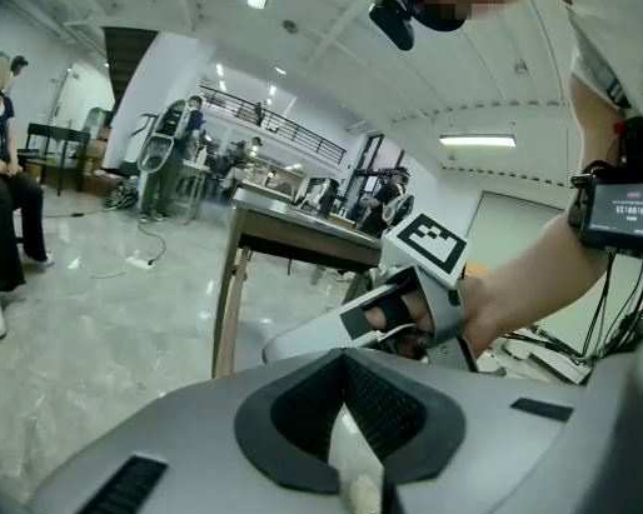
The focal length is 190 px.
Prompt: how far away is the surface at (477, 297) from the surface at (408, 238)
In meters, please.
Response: about 0.086m

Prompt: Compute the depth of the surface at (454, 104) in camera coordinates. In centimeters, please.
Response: about 176.0cm

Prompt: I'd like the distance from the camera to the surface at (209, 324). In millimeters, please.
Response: about 962mm

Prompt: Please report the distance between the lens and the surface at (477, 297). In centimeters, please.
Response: about 13.5cm

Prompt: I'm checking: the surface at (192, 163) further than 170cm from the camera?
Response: yes

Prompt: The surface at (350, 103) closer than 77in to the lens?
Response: no

